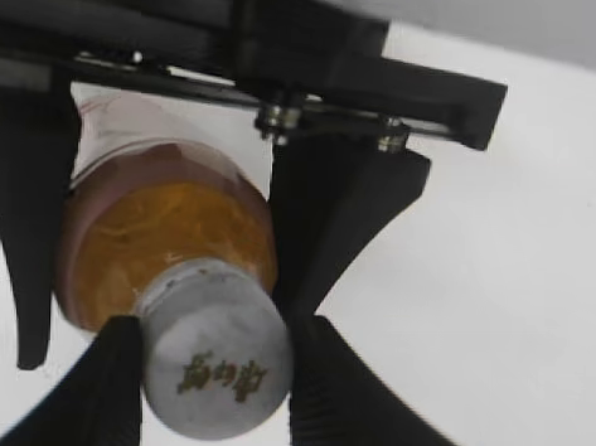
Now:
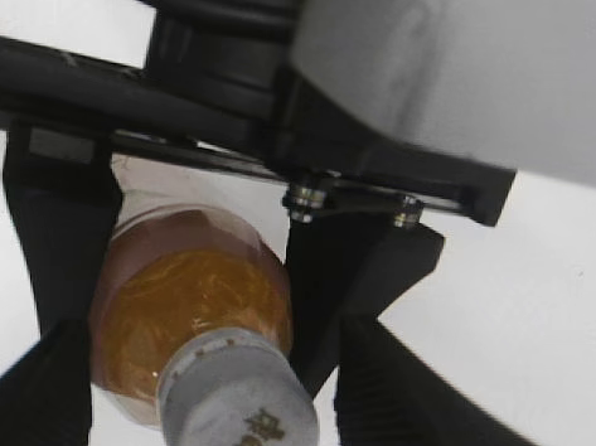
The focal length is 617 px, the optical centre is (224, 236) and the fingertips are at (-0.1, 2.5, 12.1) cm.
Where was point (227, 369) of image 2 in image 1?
[197, 297]
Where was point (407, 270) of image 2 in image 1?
[393, 196]
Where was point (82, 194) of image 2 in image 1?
[38, 121]
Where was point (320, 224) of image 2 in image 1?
[298, 150]
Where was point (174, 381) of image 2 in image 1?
[145, 312]
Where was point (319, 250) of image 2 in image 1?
[298, 183]
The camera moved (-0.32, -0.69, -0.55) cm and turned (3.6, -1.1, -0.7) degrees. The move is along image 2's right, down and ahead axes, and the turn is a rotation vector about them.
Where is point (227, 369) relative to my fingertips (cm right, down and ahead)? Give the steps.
In image 1: (197, 297)
Lens distortion: small
Corrected for the turn = (197, 297) rotated by (-3.6, 1.1, 0.7) degrees = (208, 336)
Disparity in y = 336 - 369 = -33 px
Pixels from centre = 336 - 236 = 100 px
Depth = (focal length * move down - pixels from centre * move ahead) / disparity = (617 * (-0.69) - 100 * (-0.55)) / (-33) = (-425.73 - (-55)) / (-33) = -370.73 / (-33) = 11.2 cm
Right of the camera = (x - centre x) * depth / focal length = (227 - 224) * 11.2 / 617 = 0.1 cm
Down from the camera = (y - centre y) * depth / focal length = (369 - 236) * 11.2 / 617 = 2.4 cm
Offset = (right, down, depth) - fingertips = (0.1, 2.4, 11.2) - (-0.1, 2.5, 12.1) = (0.2, -0.1, -0.9) cm
Between the fingers? yes
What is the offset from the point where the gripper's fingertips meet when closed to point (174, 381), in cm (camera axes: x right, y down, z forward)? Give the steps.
In image 1: (145, 312)
Lens distortion: small
Corrected for the turn = (145, 312) rotated by (-3.6, 1.1, 0.7) degrees = (155, 351)
Disparity in y = 351 - 381 = -30 px
Pixels from centre = 351 - 236 = 115 px
Depth = (focal length * move down - pixels from centre * move ahead) / disparity = (617 * (-0.69) - 115 * (-0.55)) / (-30) = (-425.73 - (-63.25)) / (-30) = -362.48 / (-30) = 12.1 cm
Right of the camera = (x - centre x) * depth / focal length = (174 - 224) * 12.1 / 617 = -1.0 cm
Down from the camera = (y - centre y) * depth / focal length = (381 - 236) * 12.1 / 617 = 2.8 cm
Offset = (right, down, depth) - fingertips = (-1.0, 2.8, 12.1) - (-0.1, 2.5, 12.1) = (-0.9, 0.3, 0.0) cm
Between the fingers? yes
